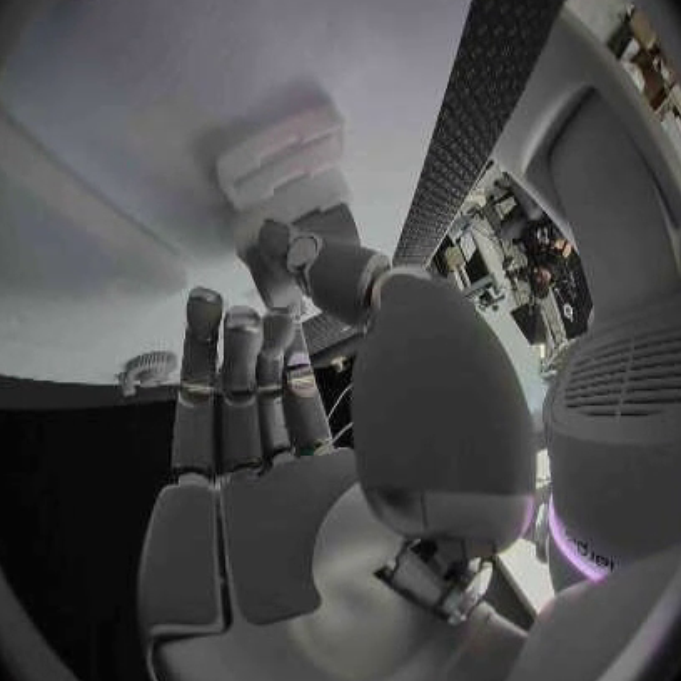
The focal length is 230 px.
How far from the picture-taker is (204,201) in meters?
0.089

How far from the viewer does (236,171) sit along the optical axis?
0.261ft

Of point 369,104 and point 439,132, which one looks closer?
point 369,104

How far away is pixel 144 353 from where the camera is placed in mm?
183

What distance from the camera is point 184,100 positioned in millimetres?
47

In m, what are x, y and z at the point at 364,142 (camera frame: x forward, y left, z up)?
(0.101, -0.014, 0.085)

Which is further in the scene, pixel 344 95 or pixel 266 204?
pixel 266 204

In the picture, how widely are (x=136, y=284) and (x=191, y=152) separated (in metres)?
0.087

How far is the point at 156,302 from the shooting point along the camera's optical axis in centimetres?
13.2

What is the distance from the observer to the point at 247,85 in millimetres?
55

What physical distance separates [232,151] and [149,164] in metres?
0.036

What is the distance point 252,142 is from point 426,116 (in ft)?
0.314

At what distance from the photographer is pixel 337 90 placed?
0.230 ft

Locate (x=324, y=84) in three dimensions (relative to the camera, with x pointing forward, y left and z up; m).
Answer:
(0.066, 0.006, 0.081)

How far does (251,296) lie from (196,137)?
14.1 centimetres

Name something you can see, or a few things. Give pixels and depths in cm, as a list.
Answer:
- pale ridged block (281, 161): 8.6 cm

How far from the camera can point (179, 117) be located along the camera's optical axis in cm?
5.1

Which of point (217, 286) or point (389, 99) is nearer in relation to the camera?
point (389, 99)
